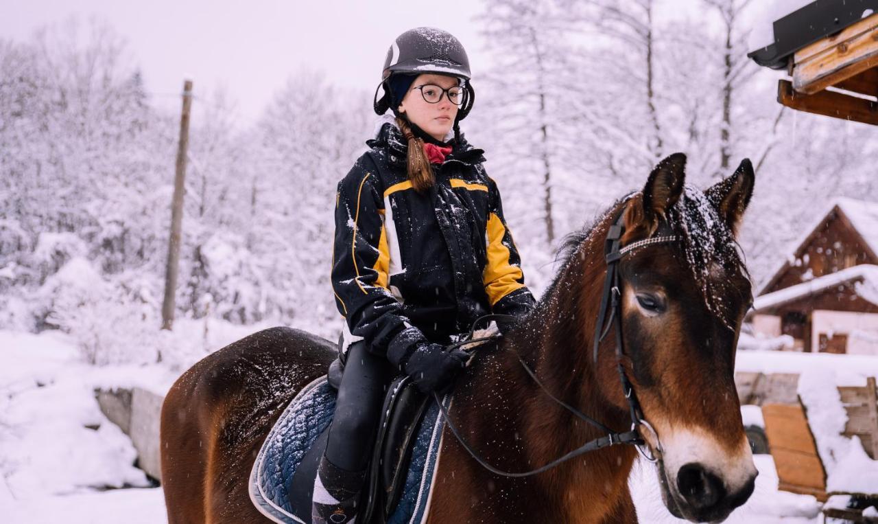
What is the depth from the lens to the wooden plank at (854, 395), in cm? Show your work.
Edge pixels: (838, 394), (867, 394)
True size across the view ≈ 25.2 cm
Size in the image = 867 - 838 = 29 px
Focal length ≈ 610 px
Distance = focal length × true size / size in the image = 610 × 25.2 / 29 = 530.1 cm
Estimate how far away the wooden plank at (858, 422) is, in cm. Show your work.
Edge pixels: (845, 424), (875, 424)
True size across the view ≈ 25.8 cm
Size in the image = 875 - 845 = 30 px
Distance = focal length × true size / size in the image = 610 × 25.8 / 30 = 524.6 cm
